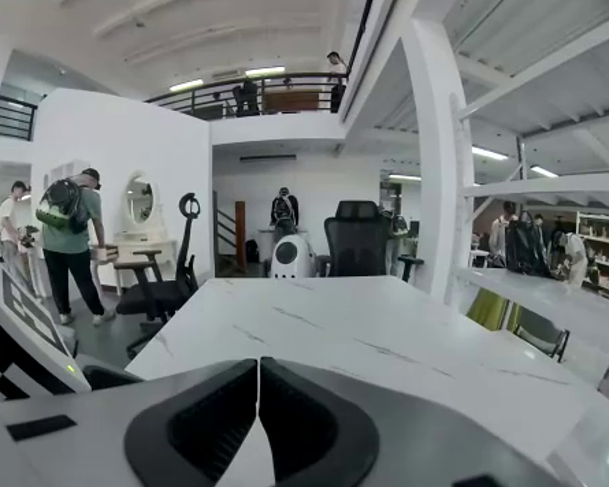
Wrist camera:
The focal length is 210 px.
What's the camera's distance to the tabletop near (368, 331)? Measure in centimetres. I'd say 39.0 centimetres.
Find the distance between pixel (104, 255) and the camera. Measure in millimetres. I'd estimate 1560 millimetres.
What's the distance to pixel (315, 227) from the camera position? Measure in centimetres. Roughly 454.3 centimetres.
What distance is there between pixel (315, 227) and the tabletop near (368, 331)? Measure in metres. Around 4.186 metres.
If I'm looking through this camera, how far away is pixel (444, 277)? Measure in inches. Estimated at 44.0 inches.
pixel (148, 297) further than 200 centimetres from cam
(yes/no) no
